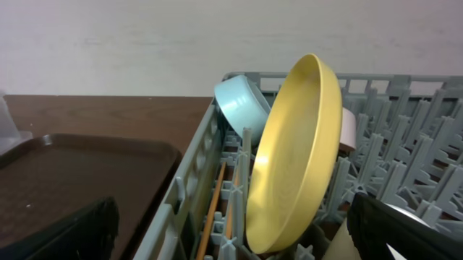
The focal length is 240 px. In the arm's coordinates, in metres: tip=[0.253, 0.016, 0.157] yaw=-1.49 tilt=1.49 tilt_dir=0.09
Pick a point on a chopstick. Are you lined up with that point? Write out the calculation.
Chopstick: pixel (210, 220)
Going straight down, the gripper lands: below the picture
Gap right in the picture: about -0.031 m
Gap up in the picture: about 0.117 m
Picture right, in the arm's axes = (cos(yaw), sin(yaw)) = (cos(-1.49), sin(-1.49)) = (0.081, -0.997)
Picture up, in the arm's axes = (-sin(yaw), cos(yaw)) = (0.997, 0.081)
Move = gap right * picture right + gap up * picture up = -0.031 * (0.081, -0.997) + 0.117 * (0.997, 0.081) = (0.114, 0.040) m
New position = tip + move = (0.253, 0.016) + (0.114, 0.040) = (0.367, 0.056) m
Length of the move = sqrt(0.114^2 + 0.040^2) = 0.121 m
Lined up (within 0.02 m)? 0.121 >= 0.02, so no
